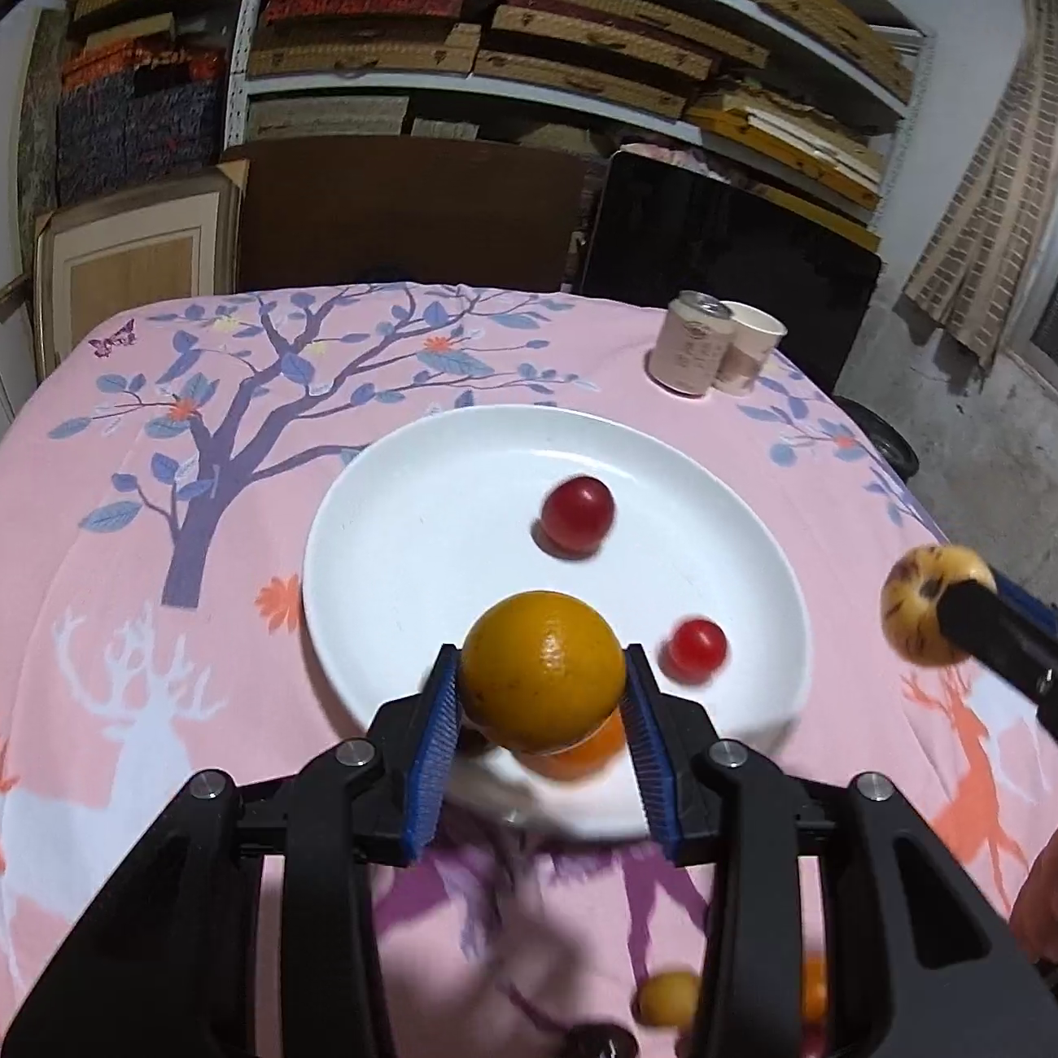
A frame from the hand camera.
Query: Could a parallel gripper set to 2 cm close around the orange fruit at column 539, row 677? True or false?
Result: false
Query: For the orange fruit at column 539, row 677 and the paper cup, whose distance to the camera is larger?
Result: the paper cup
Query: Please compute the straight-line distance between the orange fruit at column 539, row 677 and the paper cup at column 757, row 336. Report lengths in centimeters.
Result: ~45.1 cm
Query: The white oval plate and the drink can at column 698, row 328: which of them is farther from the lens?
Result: the drink can
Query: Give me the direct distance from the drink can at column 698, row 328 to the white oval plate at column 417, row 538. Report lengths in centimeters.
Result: ~31.4 cm
